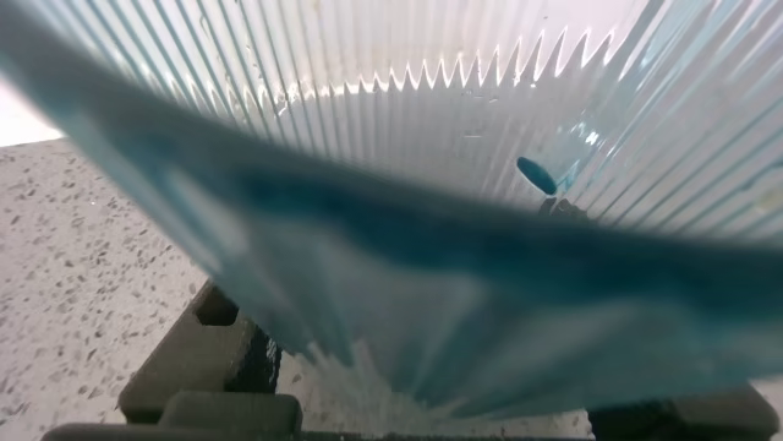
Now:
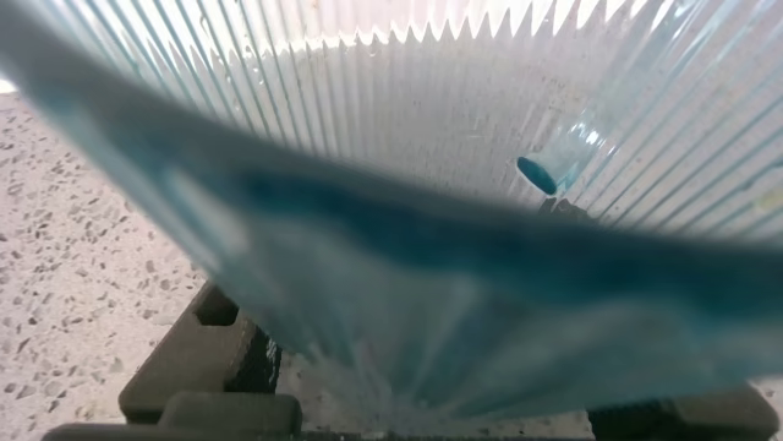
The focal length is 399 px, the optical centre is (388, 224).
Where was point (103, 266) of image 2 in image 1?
[153, 288]
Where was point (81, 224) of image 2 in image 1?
[133, 252]
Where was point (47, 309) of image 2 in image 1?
[109, 324]
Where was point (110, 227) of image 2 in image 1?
[158, 255]
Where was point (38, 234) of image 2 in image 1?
[99, 261]
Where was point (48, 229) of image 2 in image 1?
[106, 257]
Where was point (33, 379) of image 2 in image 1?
[101, 382]
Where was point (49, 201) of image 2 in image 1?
[106, 232]
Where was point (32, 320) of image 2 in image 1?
[97, 333]
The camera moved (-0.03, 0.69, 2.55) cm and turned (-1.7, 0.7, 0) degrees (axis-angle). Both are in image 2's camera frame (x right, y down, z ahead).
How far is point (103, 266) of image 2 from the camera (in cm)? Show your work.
In image 1: (153, 288)
Lens distortion: small
With the camera's turn undone = (153, 288) rotated by (1.7, -0.7, 0) degrees = (147, 276)
Disparity in x = 147 − 103 = 44 px
Pixels from centre = 147 − 388 = -241 px
Depth = (focal length × move right − pixels from centre × move ahead) / disparity = (399 × (-0.03) − (-241) × 2.55) / 44 = (-11.97 − (-614.55)) / 44 = 602.58 / 44 = 13.7 cm
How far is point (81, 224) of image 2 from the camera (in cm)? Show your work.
In image 1: (133, 252)
Lens distortion: small
With the camera's turn undone = (133, 252) rotated by (1.7, -0.7, 0) degrees = (127, 240)
Disparity in x = 127 − 81 = 46 px
Pixels from centre = 127 − 388 = -261 px
Depth = (focal length × move right − pixels from centre × move ahead) / disparity = (399 × (-0.03) − (-261) × 2.55) / 46 = (-11.97 − (-665.55)) / 46 = 653.58 / 46 = 14.2 cm
